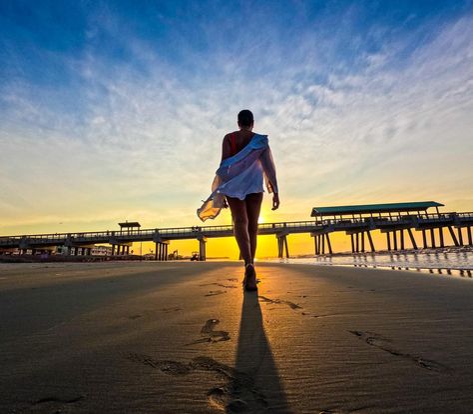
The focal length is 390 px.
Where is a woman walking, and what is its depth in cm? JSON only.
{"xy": [243, 187], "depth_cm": 342.8}
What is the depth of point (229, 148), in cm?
365.5
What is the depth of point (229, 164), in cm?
350.0
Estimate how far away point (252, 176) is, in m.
3.48
